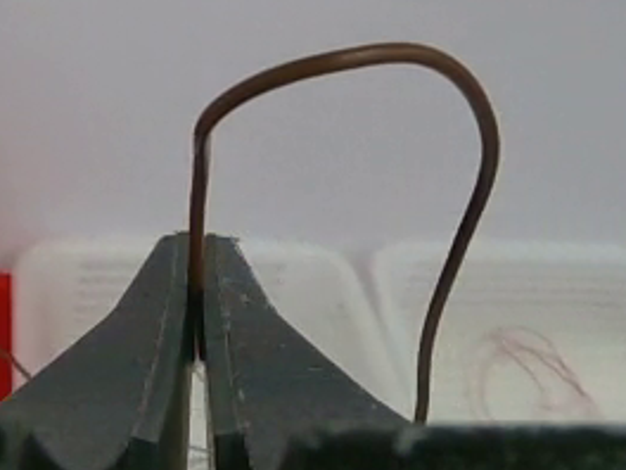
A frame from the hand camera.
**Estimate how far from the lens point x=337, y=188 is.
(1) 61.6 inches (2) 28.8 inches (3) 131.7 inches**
2

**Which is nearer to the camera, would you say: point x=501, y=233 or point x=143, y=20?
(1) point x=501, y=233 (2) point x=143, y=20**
2

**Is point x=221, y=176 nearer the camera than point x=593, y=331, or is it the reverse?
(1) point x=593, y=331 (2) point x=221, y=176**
2

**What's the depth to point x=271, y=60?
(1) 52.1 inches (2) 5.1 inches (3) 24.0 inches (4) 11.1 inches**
3

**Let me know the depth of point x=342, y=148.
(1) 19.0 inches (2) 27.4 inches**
2

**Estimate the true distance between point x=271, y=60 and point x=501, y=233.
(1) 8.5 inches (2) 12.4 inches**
2

